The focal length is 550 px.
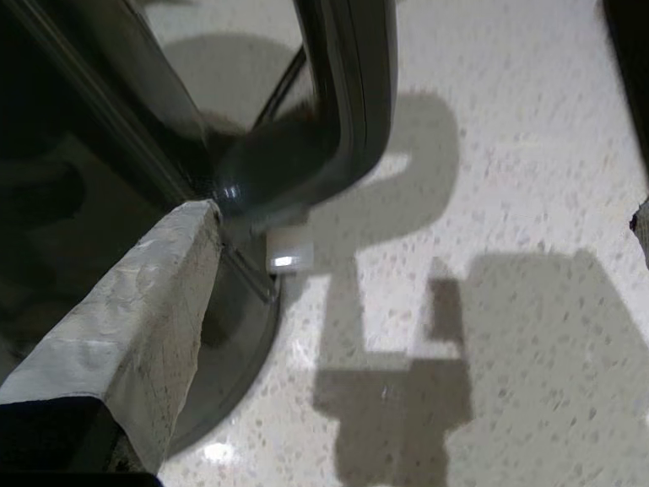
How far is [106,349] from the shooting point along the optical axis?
82 millimetres

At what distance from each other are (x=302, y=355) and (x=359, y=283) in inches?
1.50

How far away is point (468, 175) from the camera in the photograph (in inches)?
9.70

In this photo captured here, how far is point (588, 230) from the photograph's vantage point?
0.225m

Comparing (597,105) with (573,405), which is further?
(597,105)

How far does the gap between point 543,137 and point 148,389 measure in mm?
221

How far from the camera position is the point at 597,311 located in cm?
20.9

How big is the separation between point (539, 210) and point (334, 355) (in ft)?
0.359

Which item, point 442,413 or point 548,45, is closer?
point 442,413

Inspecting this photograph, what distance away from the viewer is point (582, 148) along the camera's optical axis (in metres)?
0.244

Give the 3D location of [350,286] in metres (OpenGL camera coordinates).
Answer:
(0.012, -0.018, -0.230)

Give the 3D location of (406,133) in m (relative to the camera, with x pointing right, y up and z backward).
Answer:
(0.040, 0.053, -0.262)

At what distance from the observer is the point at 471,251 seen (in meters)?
0.229

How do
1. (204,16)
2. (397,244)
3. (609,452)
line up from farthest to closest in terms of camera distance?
(204,16), (397,244), (609,452)

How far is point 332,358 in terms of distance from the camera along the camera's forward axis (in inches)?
8.59

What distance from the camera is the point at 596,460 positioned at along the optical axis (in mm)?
186

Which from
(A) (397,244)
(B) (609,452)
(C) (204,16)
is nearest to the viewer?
(B) (609,452)

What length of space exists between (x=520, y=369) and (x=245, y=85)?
19.4cm

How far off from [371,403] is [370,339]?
0.025m

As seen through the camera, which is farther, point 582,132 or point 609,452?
point 582,132

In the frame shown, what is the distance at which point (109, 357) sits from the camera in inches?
3.19

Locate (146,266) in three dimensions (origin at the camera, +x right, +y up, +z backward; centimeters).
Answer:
(-3.1, -0.4, -10.1)

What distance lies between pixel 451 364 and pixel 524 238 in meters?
0.064
